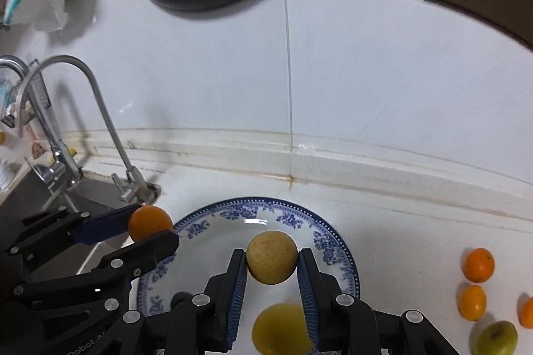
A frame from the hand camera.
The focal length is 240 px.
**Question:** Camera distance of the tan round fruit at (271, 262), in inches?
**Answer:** around 4.2 inches

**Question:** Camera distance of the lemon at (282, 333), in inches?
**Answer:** around 5.7 inches

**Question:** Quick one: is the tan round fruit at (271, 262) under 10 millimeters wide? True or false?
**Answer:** false

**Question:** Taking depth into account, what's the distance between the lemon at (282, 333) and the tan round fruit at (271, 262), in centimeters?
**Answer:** around 7.6 centimeters

